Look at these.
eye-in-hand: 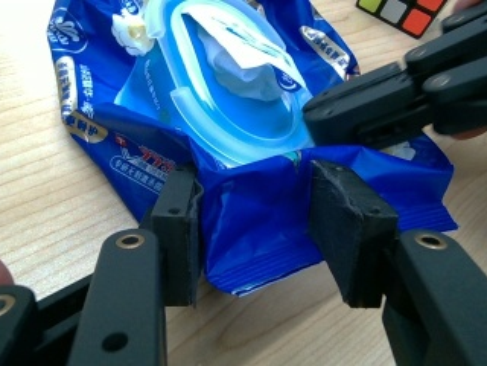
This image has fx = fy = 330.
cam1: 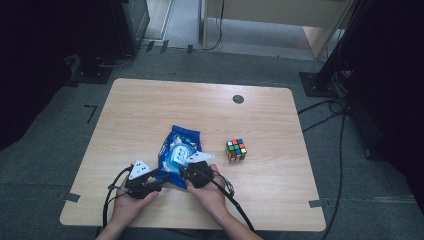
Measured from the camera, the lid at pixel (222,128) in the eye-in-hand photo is 0.11 metres away.
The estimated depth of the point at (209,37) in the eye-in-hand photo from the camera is 0.13 metres.
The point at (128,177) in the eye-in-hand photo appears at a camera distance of 0.11 metres.
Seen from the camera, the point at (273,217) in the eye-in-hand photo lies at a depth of 0.09 metres.
